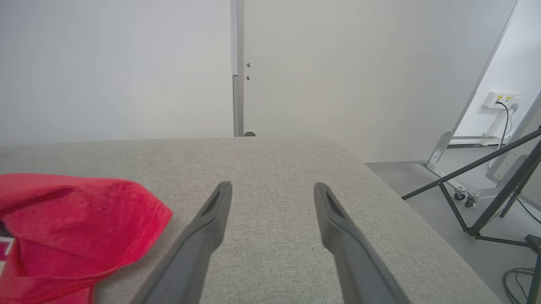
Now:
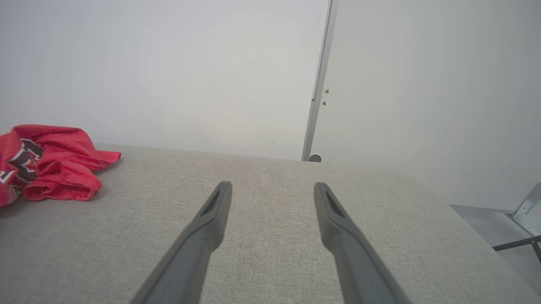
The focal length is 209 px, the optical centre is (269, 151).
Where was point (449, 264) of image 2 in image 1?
[344, 206]
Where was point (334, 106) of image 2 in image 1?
[257, 80]
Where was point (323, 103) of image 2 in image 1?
[247, 78]
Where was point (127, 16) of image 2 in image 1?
out of view
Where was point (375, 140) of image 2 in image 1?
[302, 111]
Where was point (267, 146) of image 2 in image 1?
[195, 127]
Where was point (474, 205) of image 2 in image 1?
[392, 160]
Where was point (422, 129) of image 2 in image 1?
[340, 97]
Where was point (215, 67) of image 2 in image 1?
[118, 44]
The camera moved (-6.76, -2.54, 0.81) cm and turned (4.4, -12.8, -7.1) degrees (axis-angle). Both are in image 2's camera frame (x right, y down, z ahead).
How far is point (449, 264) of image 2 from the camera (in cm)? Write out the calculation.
Same point in image 1: (344, 206)
Lens distortion: too large to triangulate
Depth by eye ≈ 24.6 cm
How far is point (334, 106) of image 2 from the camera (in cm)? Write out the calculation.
Same point in image 1: (257, 80)
Lens distortion: small
Corrected for the turn = (257, 80) rotated by (-4.4, 12.8, 7.1) degrees = (312, 98)
Shift in x = 312 − 334 = -22 px
Pixels from centre = 312 − 269 = 43 px
Depth = (focal length × move right − pixels from centre × move ahead) / shift = (209 × (-6.76) − 43 × 0.81) / (-22) = (-1412.84 − 34.83) / (-22) = -1447.67 / (-22) = 65.8 cm
